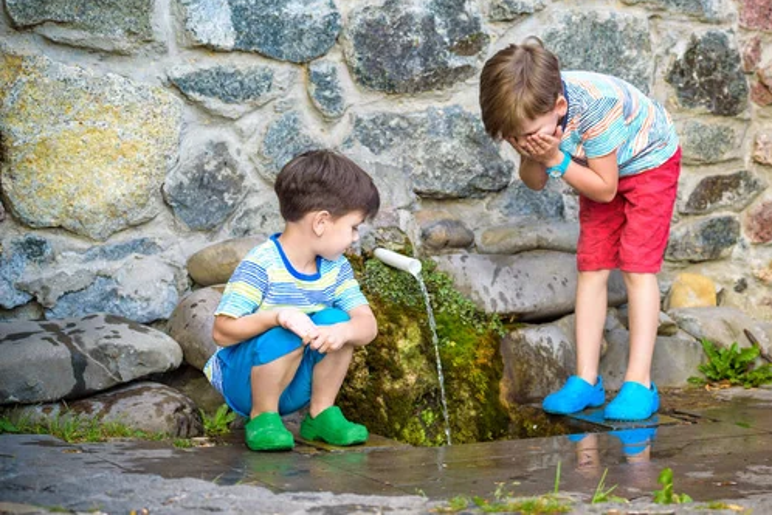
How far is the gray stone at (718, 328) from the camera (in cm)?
459.4
